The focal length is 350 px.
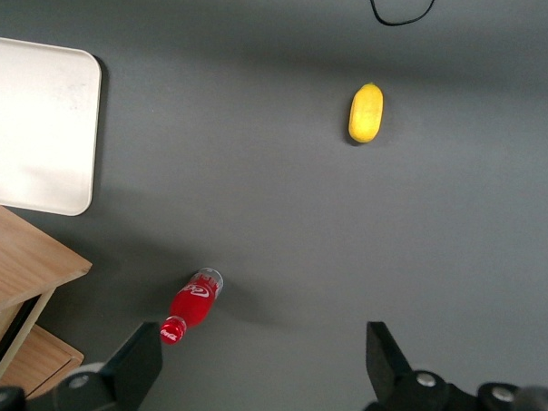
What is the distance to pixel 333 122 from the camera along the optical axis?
57.0 centimetres

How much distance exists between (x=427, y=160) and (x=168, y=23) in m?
0.476

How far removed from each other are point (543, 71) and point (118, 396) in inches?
27.97

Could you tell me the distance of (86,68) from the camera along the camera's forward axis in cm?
57.4

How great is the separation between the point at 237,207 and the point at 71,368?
39.7 centimetres

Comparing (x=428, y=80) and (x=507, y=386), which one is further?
(x=428, y=80)

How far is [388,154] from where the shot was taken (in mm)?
573

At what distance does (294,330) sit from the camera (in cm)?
61.4

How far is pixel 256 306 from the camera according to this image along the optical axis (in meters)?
0.611

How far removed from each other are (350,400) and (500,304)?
316 millimetres

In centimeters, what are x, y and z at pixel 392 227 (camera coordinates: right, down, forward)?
(20.0, 3.7, 58.7)

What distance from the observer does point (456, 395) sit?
3.76 inches

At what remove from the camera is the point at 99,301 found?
2.041 ft

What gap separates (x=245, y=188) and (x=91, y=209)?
0.268 m

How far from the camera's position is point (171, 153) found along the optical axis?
586mm

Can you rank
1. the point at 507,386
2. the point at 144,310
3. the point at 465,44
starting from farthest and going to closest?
the point at 144,310 → the point at 465,44 → the point at 507,386

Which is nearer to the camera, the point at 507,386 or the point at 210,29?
the point at 507,386

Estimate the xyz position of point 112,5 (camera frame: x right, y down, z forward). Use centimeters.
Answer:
(-25.8, -31.9, 56.1)

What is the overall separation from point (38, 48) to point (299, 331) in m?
0.642

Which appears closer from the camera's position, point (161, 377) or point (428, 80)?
point (428, 80)

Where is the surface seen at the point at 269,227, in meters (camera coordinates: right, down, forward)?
(-0.007, 0.037, 0.594)

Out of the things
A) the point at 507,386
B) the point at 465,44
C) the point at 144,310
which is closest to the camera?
the point at 507,386

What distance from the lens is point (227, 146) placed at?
1.907ft
